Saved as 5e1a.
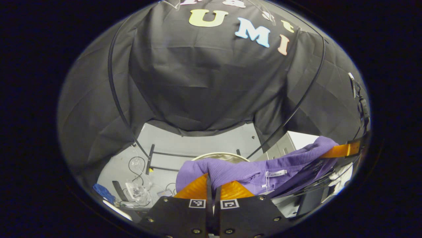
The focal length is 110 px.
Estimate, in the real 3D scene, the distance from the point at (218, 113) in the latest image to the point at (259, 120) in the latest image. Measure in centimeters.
approx. 70.9 centimetres
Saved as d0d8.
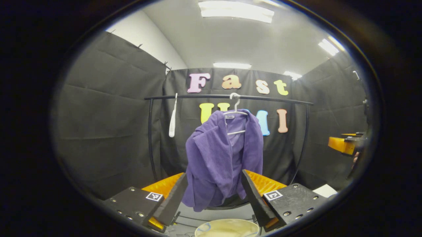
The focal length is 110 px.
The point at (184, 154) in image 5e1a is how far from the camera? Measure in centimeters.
approx. 89.9 centimetres
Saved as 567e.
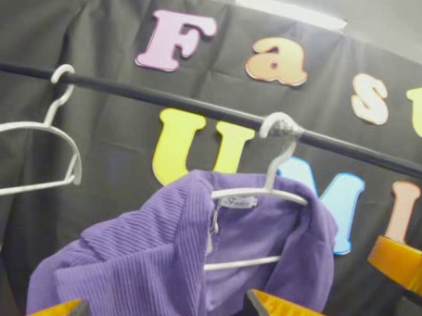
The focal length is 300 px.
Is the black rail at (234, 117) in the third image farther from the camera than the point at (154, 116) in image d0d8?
nope
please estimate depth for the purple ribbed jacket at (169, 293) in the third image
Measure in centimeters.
approx. 21.8 centimetres
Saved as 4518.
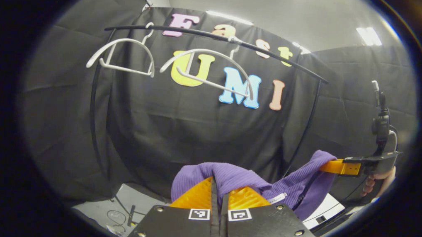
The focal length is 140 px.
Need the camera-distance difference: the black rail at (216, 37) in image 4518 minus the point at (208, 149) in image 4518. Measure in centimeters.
approx. -63.8 centimetres
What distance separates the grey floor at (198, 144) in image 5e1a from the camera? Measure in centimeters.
approx. 103.7 centimetres
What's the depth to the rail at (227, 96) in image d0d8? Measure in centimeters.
approx. 44.5 centimetres
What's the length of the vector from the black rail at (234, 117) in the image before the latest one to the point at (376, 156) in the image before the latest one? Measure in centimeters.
approx. 17.1 centimetres
